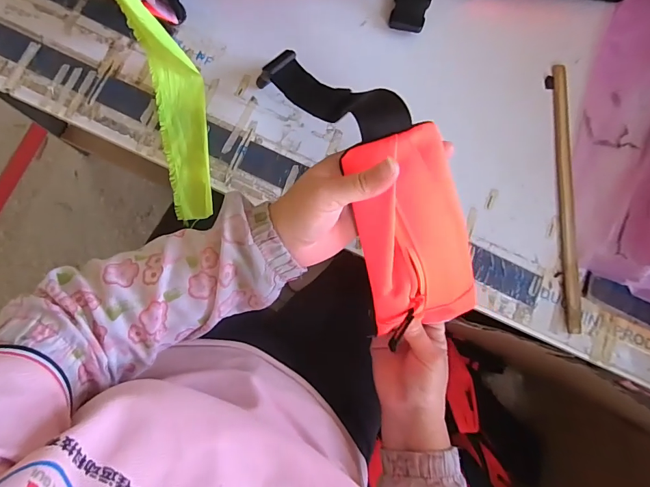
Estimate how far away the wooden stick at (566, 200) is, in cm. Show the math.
Edges: (556, 64), (573, 335)
Real span ≈ 34.4 cm
Span in pixels = √((573 - 556)² + (335 - 64)²) = 272 px
Focal length ≈ 390 px
Distance = focal length · real span / span in pixels = 390 · 34.4 / 272 = 49.3 cm
